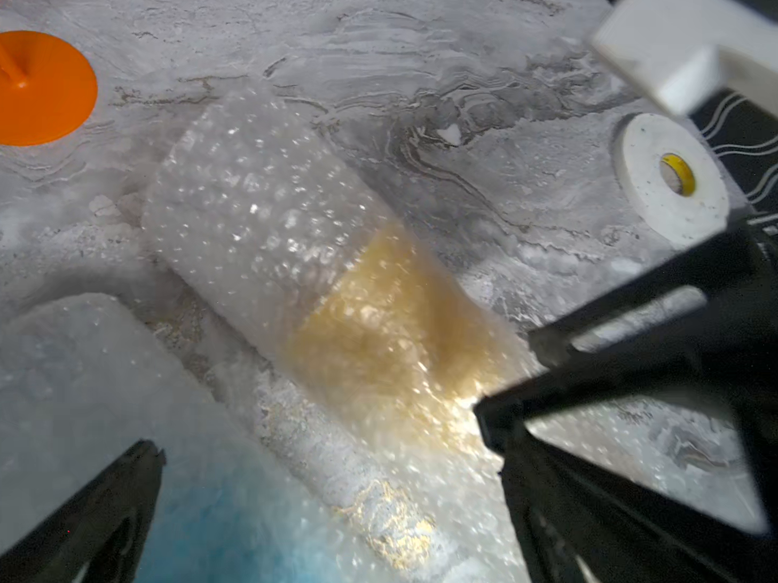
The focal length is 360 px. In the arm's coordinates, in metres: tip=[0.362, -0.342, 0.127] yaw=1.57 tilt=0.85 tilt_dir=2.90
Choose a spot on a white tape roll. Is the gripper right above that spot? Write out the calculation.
White tape roll: pixel (670, 177)
Going straight down, the gripper lands at: (282, 436)
Gap right in the picture ≈ 0.369 m
Gap up in the picture ≈ 0.212 m
Picture right, in the arm's axes = (cos(yaw), sin(yaw)) = (cos(1.57), sin(1.57)) = (0.001, 1.000)
Picture up, in the arm's axes = (-sin(yaw), cos(yaw)) = (-1.000, 0.001)
Move = gap right × picture right + gap up × picture up = 0.369 × (0.001, 1.000) + 0.212 × (-1.000, 0.001) = (-0.212, 0.369) m
Goal = tip + move = (0.362, -0.342) + (-0.212, 0.369) = (0.150, 0.027) m
Distance to move = √((-0.212)² + 0.369²) = 0.426 m
Lined up (within 0.02 m)? 0.426 ≥ 0.02, so no
